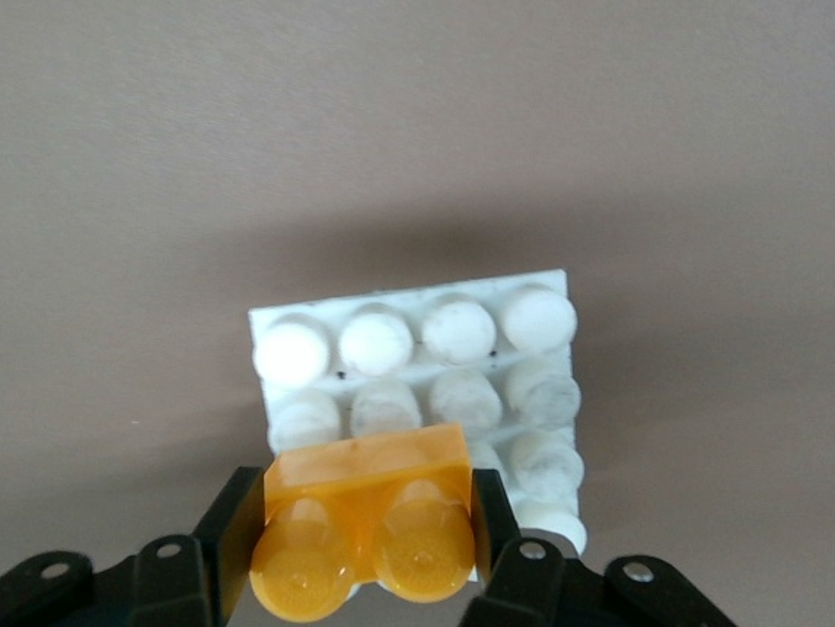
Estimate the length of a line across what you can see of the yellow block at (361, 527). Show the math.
Real size ≈ 4.3 cm
Edge pixels: (348, 440), (370, 581)
Apparent size = √((370 − 348)² + (581 − 440)²) = 143 px
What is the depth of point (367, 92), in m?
0.21
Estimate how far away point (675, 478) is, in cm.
26.0
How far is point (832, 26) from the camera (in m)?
0.22
